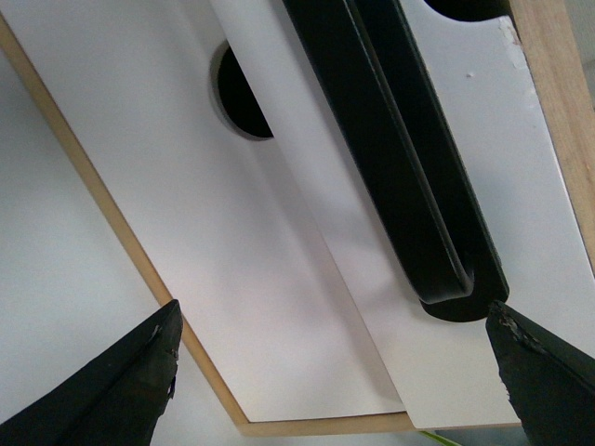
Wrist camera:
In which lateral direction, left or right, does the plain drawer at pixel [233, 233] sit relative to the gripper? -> left
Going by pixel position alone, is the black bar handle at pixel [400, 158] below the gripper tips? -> no
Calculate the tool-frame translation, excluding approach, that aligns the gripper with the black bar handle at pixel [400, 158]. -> right: 20mm / up: 35mm
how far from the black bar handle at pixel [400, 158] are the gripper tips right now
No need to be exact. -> approximately 46mm
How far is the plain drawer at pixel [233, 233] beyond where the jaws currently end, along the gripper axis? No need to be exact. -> approximately 67mm
